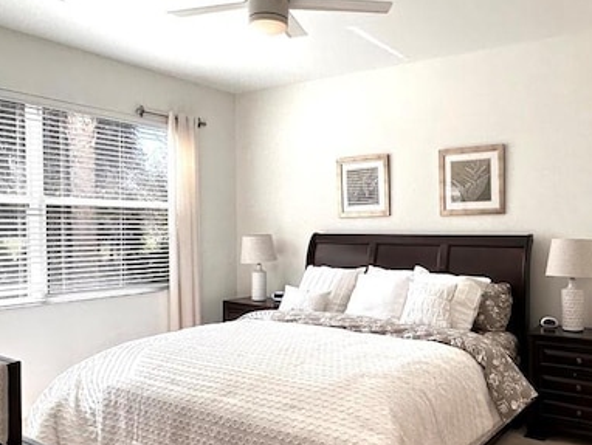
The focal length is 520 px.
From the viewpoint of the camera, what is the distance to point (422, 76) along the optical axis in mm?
4188

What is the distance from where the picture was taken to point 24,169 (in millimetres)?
4023

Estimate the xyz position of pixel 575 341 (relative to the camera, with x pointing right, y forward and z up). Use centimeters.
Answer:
(174, 303, -74)

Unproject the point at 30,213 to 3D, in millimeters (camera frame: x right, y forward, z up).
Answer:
(-1874, 4042, 58)

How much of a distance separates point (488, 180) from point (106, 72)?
316 cm

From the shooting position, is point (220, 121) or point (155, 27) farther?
point (220, 121)

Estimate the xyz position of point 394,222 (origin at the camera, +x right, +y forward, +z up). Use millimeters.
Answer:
(846, 4374, -3)

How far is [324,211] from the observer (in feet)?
15.9

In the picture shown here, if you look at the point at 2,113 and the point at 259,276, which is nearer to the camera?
the point at 2,113

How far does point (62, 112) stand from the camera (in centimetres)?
425

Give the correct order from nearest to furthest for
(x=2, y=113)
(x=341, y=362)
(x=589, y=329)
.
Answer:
(x=341, y=362), (x=589, y=329), (x=2, y=113)

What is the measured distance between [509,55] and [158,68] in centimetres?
290

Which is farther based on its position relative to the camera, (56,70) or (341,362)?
(56,70)

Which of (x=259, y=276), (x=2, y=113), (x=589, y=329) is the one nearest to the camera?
(x=589, y=329)

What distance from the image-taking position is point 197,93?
204 inches

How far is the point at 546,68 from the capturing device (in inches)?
140

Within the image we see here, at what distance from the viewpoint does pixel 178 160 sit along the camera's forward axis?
193 inches

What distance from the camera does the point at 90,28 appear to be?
3.83 meters

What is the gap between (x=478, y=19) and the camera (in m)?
3.29

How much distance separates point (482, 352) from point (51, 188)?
3.29 meters

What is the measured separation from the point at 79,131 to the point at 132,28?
1005 mm

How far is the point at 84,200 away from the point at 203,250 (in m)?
1.23

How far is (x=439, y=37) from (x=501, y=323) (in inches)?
80.5
